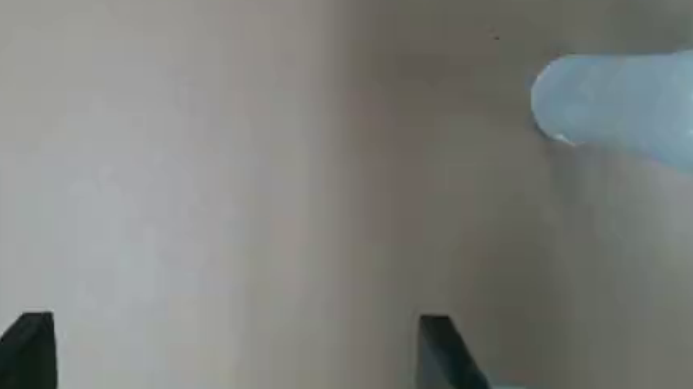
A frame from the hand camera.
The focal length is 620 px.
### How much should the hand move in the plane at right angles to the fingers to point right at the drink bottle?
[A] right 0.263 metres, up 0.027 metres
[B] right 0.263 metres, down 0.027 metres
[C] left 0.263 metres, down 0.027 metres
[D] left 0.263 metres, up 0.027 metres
[A]

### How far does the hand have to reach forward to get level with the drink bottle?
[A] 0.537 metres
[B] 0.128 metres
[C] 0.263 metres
[C]

